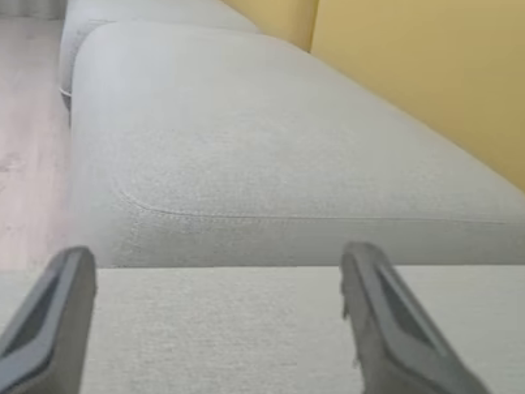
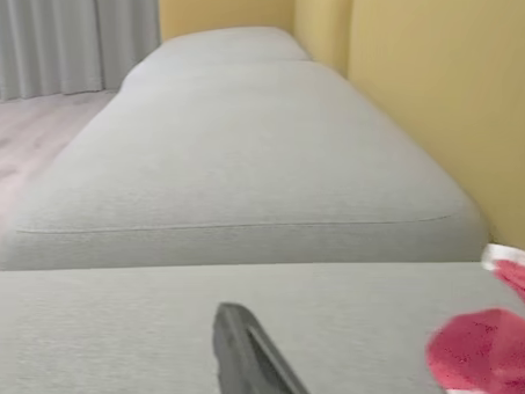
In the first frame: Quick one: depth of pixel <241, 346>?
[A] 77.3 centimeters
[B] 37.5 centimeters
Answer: B
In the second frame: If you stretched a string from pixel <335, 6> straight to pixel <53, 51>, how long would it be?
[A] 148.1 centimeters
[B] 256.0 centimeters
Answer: B
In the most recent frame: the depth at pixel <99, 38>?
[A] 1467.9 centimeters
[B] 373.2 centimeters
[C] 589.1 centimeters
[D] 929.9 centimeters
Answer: B
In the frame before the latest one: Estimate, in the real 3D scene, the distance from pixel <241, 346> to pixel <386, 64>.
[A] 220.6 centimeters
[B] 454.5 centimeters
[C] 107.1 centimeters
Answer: C
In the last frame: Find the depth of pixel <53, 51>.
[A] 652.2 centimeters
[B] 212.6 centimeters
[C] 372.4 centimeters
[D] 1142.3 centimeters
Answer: C
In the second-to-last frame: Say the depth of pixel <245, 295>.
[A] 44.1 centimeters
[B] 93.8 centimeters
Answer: A
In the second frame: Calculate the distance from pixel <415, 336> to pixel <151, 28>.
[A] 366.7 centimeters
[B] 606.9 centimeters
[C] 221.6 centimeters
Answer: A
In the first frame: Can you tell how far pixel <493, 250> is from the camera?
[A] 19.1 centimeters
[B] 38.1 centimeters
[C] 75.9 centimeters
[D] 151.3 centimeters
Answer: C
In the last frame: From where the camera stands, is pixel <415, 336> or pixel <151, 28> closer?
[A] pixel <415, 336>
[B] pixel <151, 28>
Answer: A
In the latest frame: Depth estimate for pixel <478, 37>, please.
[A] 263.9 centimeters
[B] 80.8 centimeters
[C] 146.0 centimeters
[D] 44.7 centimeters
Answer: B
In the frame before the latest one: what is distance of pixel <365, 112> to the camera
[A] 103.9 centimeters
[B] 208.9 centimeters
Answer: A
